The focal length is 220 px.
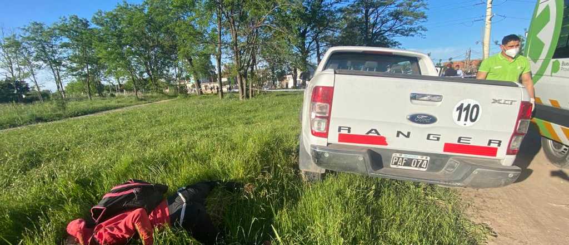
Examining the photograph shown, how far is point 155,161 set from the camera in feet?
10.1

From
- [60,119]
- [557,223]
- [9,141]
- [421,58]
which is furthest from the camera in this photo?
[60,119]

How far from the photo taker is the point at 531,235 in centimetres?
214

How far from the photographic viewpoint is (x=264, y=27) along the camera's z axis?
16.3m

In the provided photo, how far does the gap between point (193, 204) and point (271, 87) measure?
4788 cm

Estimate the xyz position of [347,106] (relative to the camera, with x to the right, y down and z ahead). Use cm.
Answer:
(59, -15, 205)

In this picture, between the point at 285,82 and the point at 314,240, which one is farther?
the point at 285,82

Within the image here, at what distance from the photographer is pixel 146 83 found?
3625 centimetres

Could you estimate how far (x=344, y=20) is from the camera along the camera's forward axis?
1045 inches

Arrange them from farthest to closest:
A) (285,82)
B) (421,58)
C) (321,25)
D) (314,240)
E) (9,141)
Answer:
(285,82), (321,25), (9,141), (421,58), (314,240)

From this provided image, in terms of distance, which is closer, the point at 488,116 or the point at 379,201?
the point at 488,116

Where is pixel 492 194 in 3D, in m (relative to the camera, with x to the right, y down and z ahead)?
(2.75, 0.95, 2.88)

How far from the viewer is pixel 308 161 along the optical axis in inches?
95.7

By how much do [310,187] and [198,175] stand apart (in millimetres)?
1343

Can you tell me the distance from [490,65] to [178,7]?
20.2m

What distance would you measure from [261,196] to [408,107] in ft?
5.63

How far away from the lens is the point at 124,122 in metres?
7.05

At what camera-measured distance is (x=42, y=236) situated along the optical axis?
5.71 ft

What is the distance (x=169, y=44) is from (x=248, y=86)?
13.9 meters

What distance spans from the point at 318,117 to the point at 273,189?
3.40 ft

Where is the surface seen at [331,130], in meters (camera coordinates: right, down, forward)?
(0.46, 0.07, 2.14)

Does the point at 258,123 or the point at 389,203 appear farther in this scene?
the point at 258,123

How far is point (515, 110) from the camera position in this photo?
1.91 metres
